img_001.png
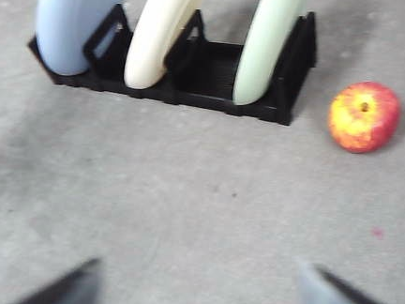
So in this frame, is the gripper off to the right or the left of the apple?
Left.
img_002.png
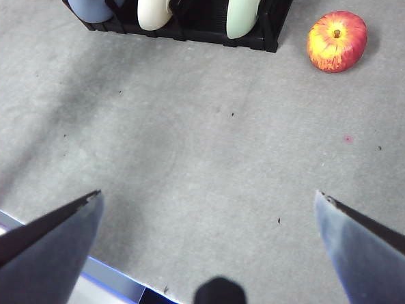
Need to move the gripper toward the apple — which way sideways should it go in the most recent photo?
Right.
